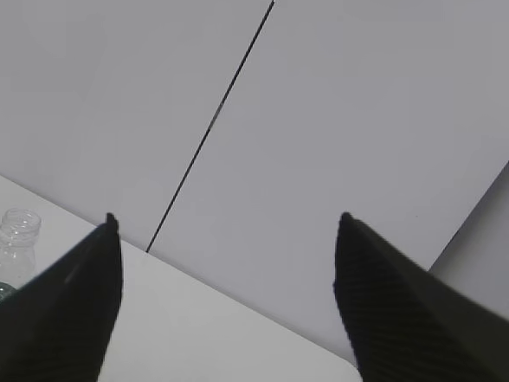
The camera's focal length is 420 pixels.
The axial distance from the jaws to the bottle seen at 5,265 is 19.5 centimeters.
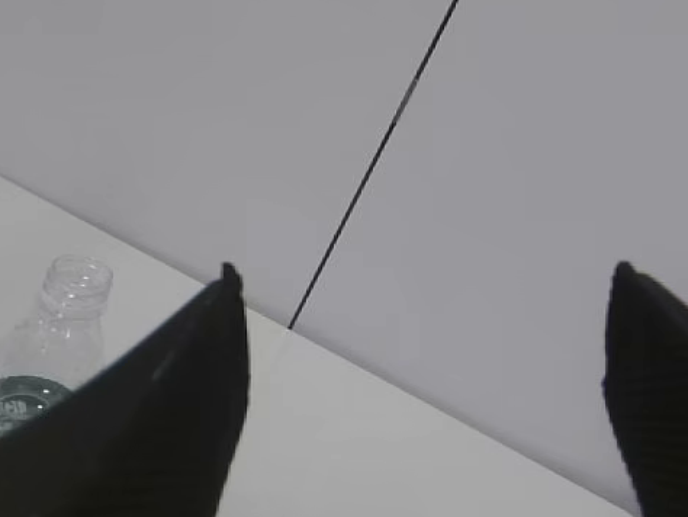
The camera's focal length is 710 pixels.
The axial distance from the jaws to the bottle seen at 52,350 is 19.5 centimeters.
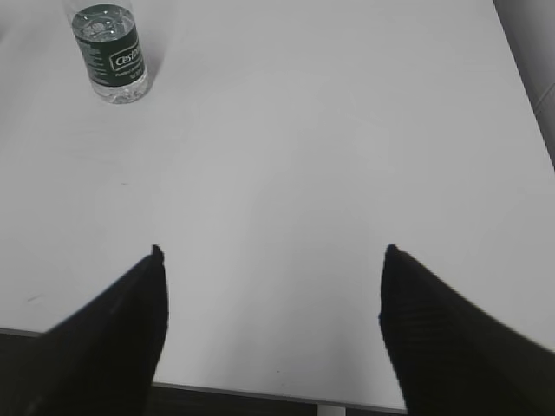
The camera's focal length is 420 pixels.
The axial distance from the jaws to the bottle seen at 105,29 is 32.0 centimeters.
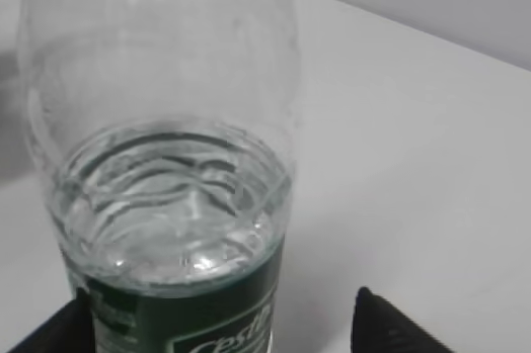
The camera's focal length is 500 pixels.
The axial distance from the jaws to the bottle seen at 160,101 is 22.4 centimeters.
